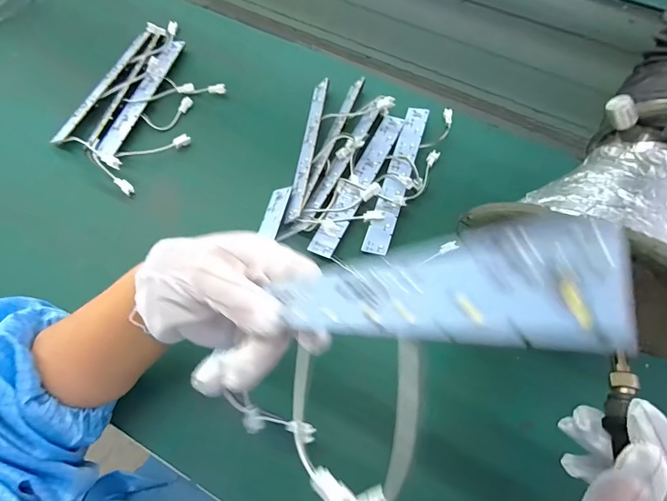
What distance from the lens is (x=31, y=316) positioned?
253 millimetres

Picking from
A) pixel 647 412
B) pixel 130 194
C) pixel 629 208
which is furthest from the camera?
pixel 130 194

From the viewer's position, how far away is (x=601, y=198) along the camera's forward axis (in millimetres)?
212

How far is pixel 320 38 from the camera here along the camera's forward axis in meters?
0.508

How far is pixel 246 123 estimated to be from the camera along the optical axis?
1.430 feet

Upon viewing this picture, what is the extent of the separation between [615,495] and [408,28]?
0.675 m

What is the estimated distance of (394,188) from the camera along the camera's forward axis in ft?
1.238

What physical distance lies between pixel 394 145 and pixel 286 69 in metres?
0.176

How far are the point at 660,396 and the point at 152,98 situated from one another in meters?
0.584

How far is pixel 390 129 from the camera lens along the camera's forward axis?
41.5 centimetres

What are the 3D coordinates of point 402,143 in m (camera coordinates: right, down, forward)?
(0.076, -0.119, 0.406)

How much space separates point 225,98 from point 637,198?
1.354ft

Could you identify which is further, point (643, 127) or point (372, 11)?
point (372, 11)

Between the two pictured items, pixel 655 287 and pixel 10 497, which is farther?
pixel 655 287

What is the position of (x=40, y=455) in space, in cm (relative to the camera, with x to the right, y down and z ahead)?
(-18.2, 12.7, 22.6)

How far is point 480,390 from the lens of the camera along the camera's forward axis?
313 millimetres

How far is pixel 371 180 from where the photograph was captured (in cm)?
37.8

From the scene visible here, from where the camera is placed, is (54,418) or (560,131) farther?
(560,131)

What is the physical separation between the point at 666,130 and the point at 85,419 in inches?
16.71

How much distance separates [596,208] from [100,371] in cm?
32.7

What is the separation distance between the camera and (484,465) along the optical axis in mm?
285

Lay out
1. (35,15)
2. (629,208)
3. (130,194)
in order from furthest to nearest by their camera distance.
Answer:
(35,15) > (130,194) > (629,208)

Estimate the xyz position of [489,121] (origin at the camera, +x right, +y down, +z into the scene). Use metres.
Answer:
(0.190, -0.156, 0.443)
